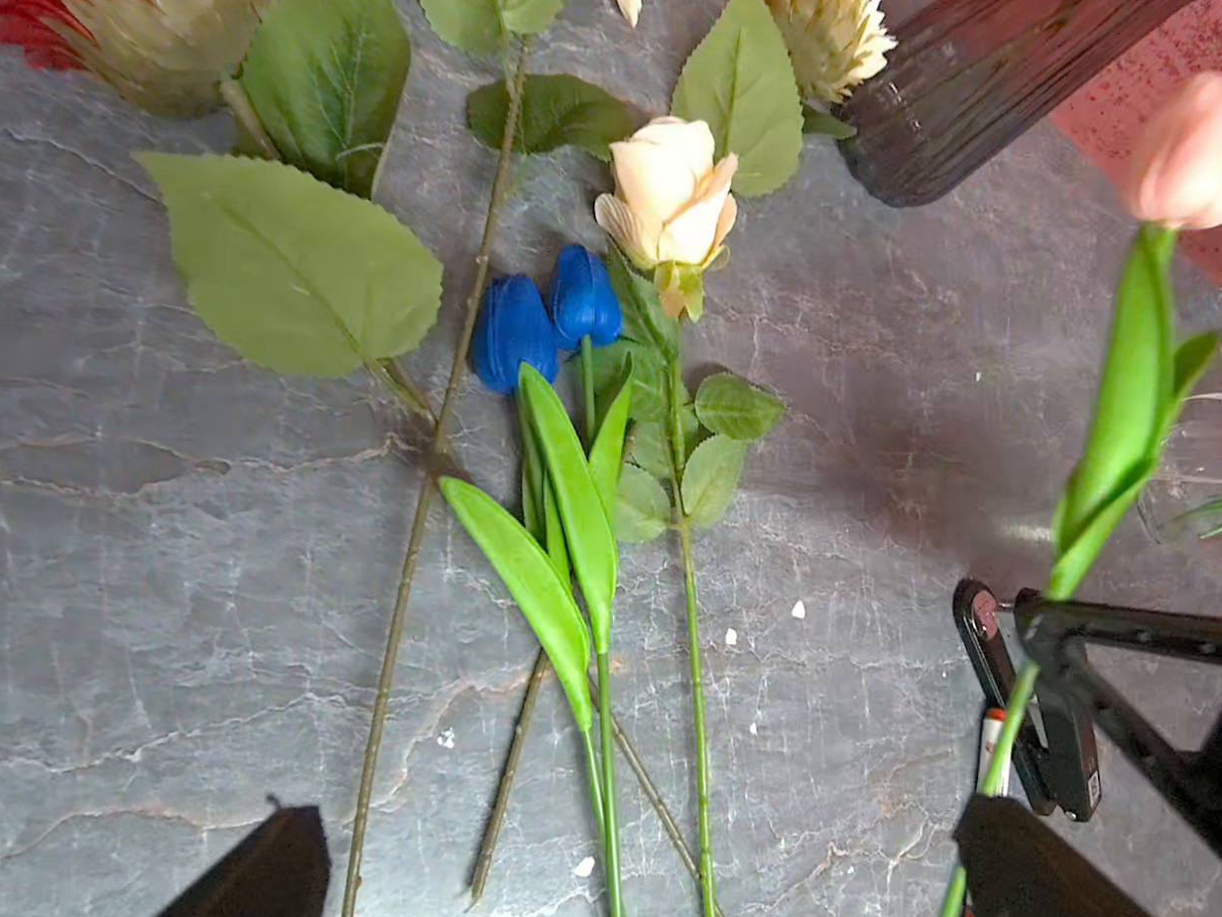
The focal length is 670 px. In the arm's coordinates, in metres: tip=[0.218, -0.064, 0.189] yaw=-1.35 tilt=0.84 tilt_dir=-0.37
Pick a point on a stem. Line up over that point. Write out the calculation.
Stem: pixel (517, 77)
Spot straight below the gripper: (390, 697)
Gap right in the image ~ 0.038 m
Gap up in the image ~ 0.251 m
Image right, in the arm's axes = (cos(yaw), sin(yaw)) = (cos(-1.35), sin(-1.35)) = (0.219, -0.976)
Image up, in the arm's axes = (-sin(yaw), cos(yaw)) = (0.976, 0.219)
Move = gap right * image right + gap up * image up = 0.038 * (0.219, -0.976) + 0.251 * (0.976, 0.219) = (0.253, 0.018) m
Goal = tip + move = (0.218, -0.064) + (0.253, 0.018) = (0.471, -0.046) m
Distance to move = sqrt(0.253**2 + 0.018**2) = 0.254 m
Lined up already (within 0.02 m)? 0.254 >= 0.02, so no
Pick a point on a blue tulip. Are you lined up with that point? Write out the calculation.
Blue tulip: pixel (583, 289)
Spot straight below the gripper: (390, 697)
Gap right in the image ~ 0.064 m
Gap up in the image ~ 0.152 m
Image right, in the arm's axes = (cos(yaw), sin(yaw)) = (cos(-1.35), sin(-1.35)) = (0.219, -0.976)
Image up, in the arm's axes = (-sin(yaw), cos(yaw)) = (0.976, 0.219)
Move = gap right * image right + gap up * image up = 0.064 * (0.219, -0.976) + 0.152 * (0.976, 0.219) = (0.162, -0.029) m
Goal = tip + move = (0.218, -0.064) + (0.162, -0.029) = (0.380, -0.093) m
Distance to move = sqrt(0.162**2 + (-0.029)**2) = 0.165 m
Lined up (within 0.02 m)? 0.165 >= 0.02, so no
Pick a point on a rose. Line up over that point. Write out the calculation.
Rose: pixel (669, 214)
Spot straight below the gripper: (390, 697)
Gap right in the image ~ 0.098 m
Gap up in the image ~ 0.188 m
Image right, in the arm's axes = (cos(yaw), sin(yaw)) = (cos(-1.35), sin(-1.35)) = (0.219, -0.976)
Image up, in the arm's axes = (-sin(yaw), cos(yaw)) = (0.976, 0.219)
Move = gap right * image right + gap up * image up = 0.098 * (0.219, -0.976) + 0.188 * (0.976, 0.219) = (0.205, -0.054) m
Goal = tip + move = (0.218, -0.064) + (0.205, -0.054) = (0.423, -0.118) m
Distance to move = sqrt(0.205**2 + (-0.054)**2) = 0.212 m
Lined up already (within 0.02 m)? 0.212 >= 0.02, so no
